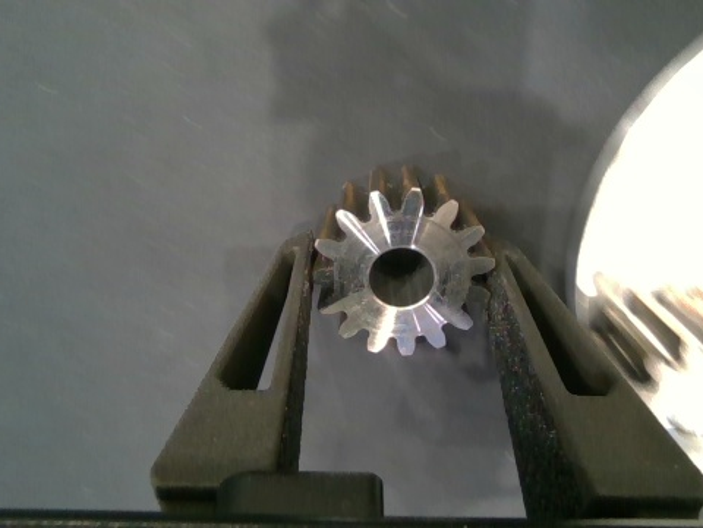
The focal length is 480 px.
Does the gap between the lens and the spot at (71, 458) exceed 98 millimeters?
Yes
Say the depth of the spot at (252, 382). Reply in plain English.
The camera is 87 millimeters from the spot at (252, 382).
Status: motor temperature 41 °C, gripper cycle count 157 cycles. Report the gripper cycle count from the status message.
The gripper cycle count is 157 cycles.
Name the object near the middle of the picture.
It is a metal gear.
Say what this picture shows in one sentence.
A metal gear with a round hole through its center sits between two black gripper fingers above a dark grey surface.
What's the depth of the point near (397, 282) in this frame? Reply in plain English.
Approximately 118 millimeters.
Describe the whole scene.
Two black gripper fingers with cutouts reach up from the bottom of the view, with a silver-colored toothed gear between them. The surface behind is plain dark grey with soft shadows. At the right edge is part of a very bright, shiny object with a curved outline.
